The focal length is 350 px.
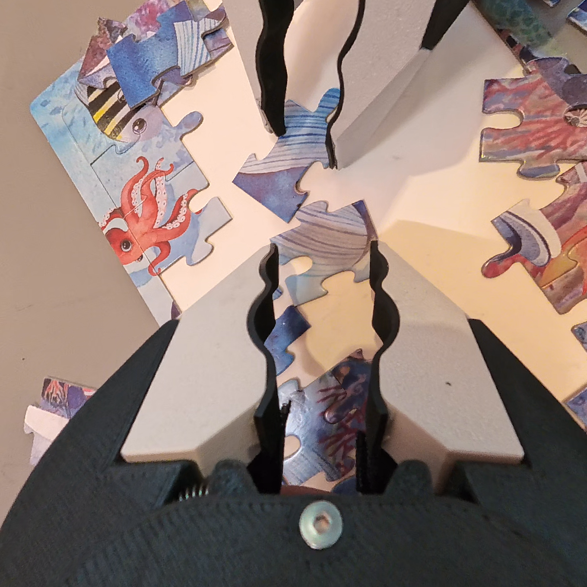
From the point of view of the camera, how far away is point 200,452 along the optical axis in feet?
0.213

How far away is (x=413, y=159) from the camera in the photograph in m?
0.148

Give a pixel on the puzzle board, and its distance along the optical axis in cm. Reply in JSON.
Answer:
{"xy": [426, 191], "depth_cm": 14.7}

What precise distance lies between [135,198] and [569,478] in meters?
0.194

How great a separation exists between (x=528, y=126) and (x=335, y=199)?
86 millimetres

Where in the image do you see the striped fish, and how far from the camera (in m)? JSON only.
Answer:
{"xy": [114, 113], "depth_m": 0.183}

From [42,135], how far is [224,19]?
113 mm

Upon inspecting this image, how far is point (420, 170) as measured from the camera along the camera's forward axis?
0.483 ft

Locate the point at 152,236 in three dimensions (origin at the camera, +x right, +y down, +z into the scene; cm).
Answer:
(-6.9, -2.9, 17.9)

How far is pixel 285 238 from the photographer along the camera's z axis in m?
0.162

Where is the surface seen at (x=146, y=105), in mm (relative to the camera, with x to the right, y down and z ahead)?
(-73, -95, 179)

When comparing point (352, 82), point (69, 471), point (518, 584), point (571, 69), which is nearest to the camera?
point (518, 584)

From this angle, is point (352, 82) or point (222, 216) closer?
point (352, 82)

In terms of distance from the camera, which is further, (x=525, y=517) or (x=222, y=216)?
(x=222, y=216)

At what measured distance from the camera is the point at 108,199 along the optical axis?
186 mm

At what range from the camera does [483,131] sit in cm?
13.9

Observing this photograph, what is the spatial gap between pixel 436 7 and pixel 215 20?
0.128m

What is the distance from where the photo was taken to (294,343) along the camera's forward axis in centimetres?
16.3

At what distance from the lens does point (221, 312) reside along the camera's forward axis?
0.318 feet
